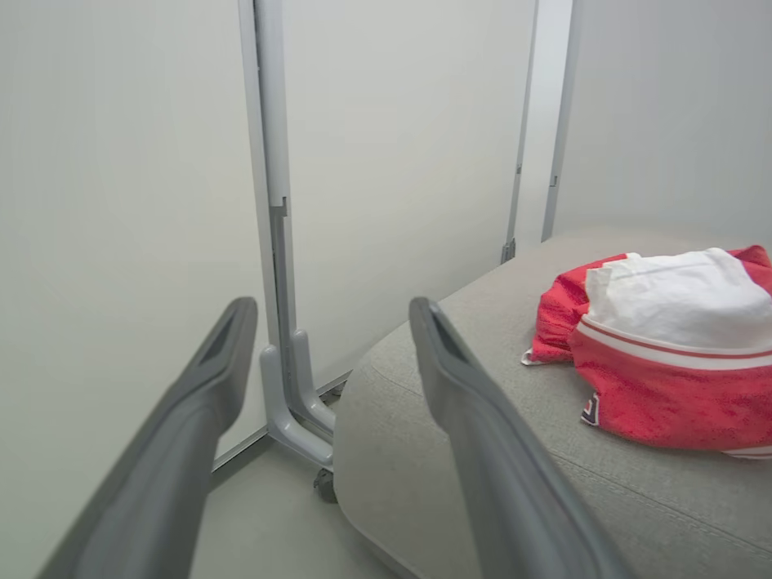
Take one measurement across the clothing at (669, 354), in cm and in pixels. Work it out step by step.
Actual span ~ 16.1 cm
Endpoints: (663, 255), (675, 448)
Apparent span = sqrt((675 - 663)**2 + (448 - 255)**2) = 193 px
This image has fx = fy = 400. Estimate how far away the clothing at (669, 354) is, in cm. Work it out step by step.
Distance from the camera = focal length * actual span / apparent span = 400 * 16.1 / 193 = 33.4 cm
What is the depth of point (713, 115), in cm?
103.8
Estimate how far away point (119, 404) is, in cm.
53.8
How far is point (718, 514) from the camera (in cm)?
27.3
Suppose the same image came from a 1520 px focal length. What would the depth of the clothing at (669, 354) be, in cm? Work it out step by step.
Distance from the camera = focal length * actual span / apparent span = 1520 * 16.1 / 193 = 126.8 cm
